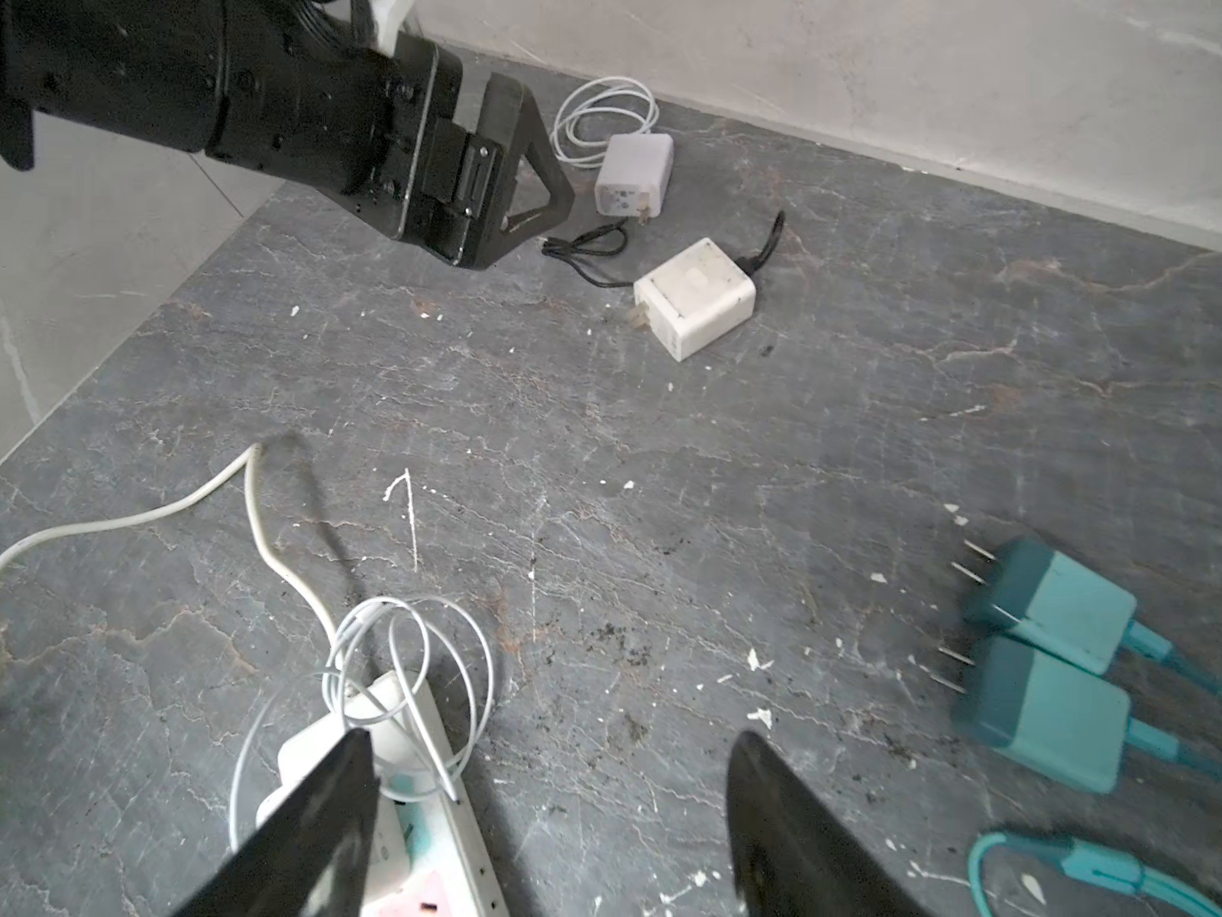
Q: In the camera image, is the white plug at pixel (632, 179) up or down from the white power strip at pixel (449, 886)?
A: Up
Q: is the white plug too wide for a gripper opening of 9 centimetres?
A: Nope
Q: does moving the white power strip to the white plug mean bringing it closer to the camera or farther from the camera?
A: Farther
